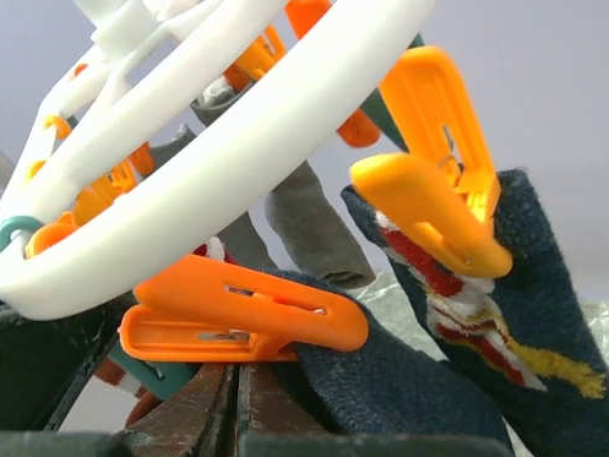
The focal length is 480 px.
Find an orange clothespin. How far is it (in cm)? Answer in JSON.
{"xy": [243, 321], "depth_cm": 10.3}
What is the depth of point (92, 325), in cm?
12.8
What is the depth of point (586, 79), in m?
0.409
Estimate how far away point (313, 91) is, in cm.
7.6
